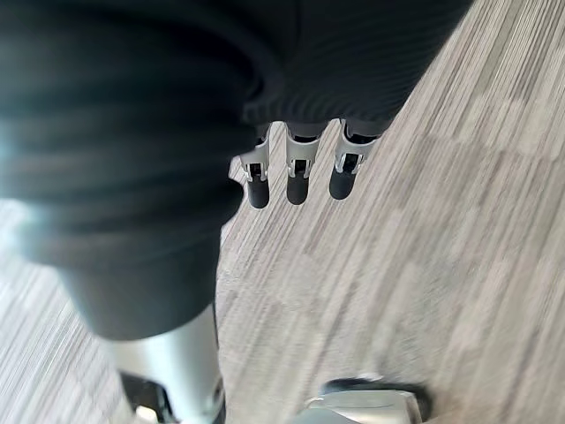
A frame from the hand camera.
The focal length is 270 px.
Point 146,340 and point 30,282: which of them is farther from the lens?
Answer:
Point 30,282
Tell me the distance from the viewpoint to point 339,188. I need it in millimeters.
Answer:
Approx. 186 millimeters
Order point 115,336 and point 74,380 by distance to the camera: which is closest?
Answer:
Point 115,336
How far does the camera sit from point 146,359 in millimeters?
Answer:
Approx. 65 millimeters
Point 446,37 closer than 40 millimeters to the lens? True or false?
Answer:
False
